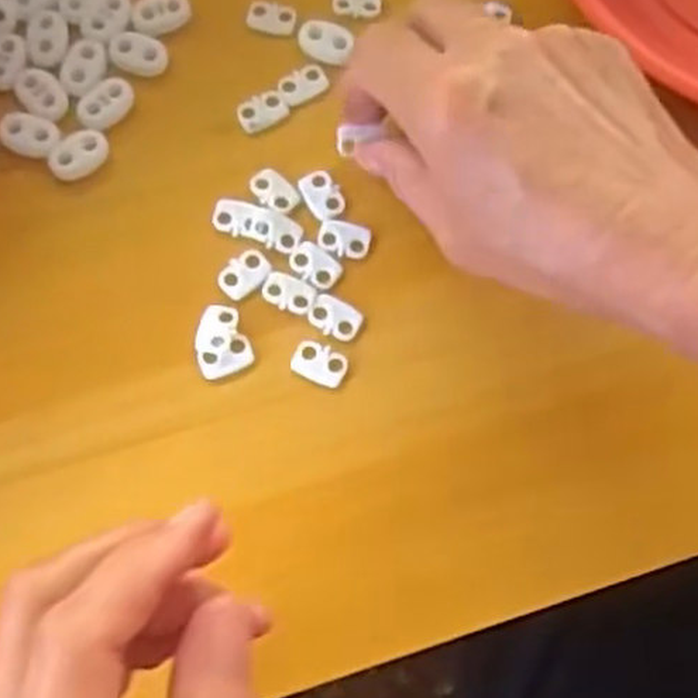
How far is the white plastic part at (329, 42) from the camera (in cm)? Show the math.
Endpoints: (297, 42), (354, 42)
True size ≈ 2.1 cm
Size in pixels = 354 - 297 = 57 px
Focal length ≈ 1020 px
Distance = focal length * true size / size in pixels = 1020 * 2.1 / 57 = 37.6 cm
